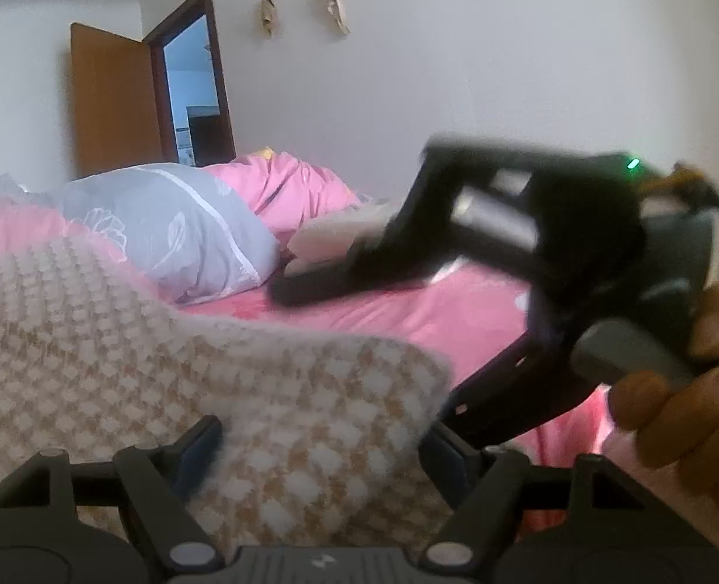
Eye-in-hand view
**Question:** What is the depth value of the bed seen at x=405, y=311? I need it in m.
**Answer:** ~0.540 m

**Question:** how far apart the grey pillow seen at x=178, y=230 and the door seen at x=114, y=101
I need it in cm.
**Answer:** ~227.6 cm

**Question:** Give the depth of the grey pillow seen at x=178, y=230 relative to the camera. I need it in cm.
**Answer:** ~64.4 cm

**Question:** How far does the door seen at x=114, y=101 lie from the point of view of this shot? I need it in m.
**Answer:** ~2.218 m

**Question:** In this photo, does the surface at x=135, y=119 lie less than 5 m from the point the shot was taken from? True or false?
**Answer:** true

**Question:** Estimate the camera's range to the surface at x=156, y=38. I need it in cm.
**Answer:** ~237.8 cm

